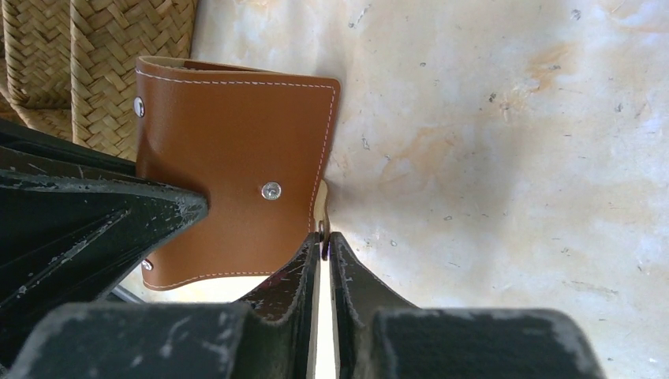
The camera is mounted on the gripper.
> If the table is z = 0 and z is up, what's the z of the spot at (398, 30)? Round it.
about 0 in
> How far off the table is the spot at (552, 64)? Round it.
about 0 in
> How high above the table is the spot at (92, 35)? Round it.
about 2 in
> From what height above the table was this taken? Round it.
about 5 in
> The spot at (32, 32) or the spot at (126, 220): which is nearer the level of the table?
the spot at (32, 32)
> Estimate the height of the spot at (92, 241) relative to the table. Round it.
about 4 in
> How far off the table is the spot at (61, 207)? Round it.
about 4 in
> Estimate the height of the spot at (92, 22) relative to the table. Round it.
about 2 in
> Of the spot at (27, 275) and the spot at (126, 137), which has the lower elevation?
the spot at (126, 137)
